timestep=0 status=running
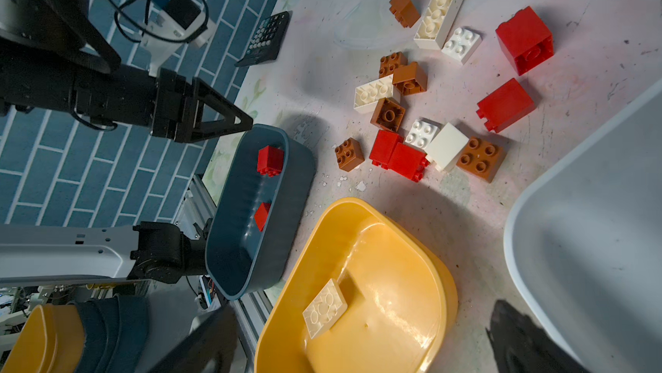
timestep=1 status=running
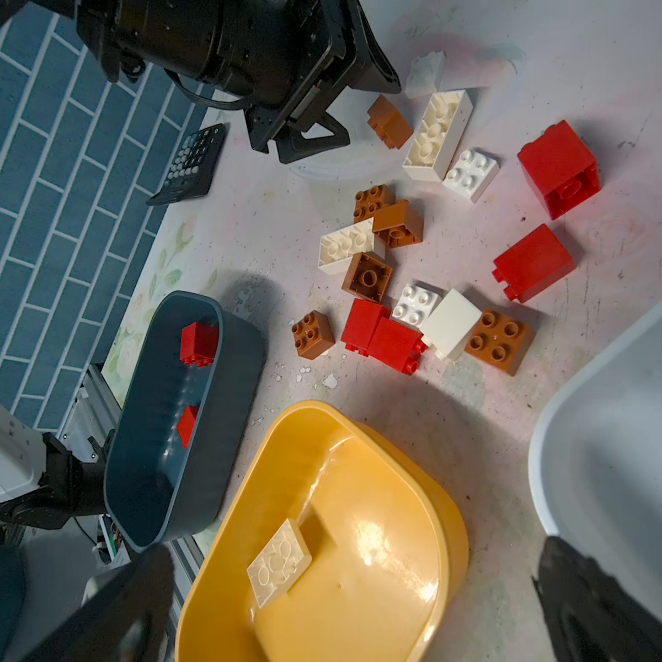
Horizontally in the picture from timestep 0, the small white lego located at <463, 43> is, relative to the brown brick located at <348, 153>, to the right.
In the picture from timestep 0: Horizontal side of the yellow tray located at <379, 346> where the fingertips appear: left
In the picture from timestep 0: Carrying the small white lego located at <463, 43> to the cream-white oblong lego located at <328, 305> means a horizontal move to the left in the frame.
